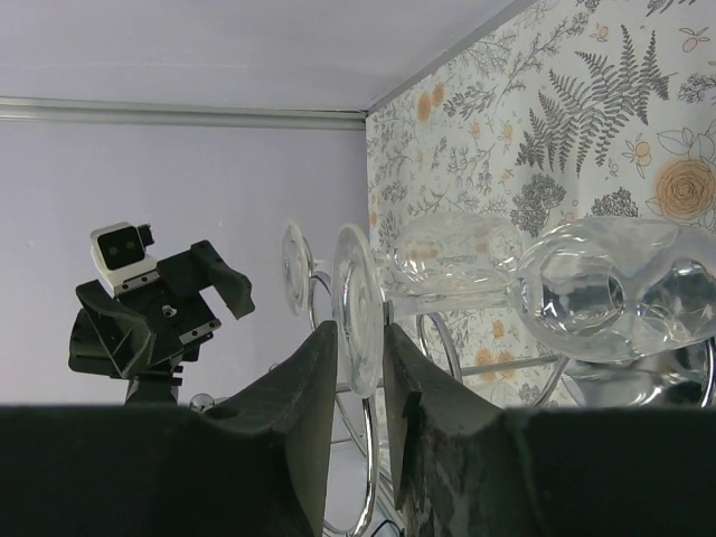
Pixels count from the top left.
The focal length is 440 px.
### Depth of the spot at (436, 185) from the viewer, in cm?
about 58.9 cm

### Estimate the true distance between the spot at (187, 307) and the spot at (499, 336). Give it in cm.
about 34.3 cm

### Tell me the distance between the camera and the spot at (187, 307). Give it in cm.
about 47.3 cm

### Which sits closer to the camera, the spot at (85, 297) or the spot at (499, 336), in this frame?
the spot at (85, 297)

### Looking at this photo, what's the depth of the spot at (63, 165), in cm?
about 72.9 cm

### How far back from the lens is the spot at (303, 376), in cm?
about 9.4 cm

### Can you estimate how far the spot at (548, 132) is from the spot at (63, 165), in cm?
about 75.3 cm

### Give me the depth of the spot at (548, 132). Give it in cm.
about 39.3 cm

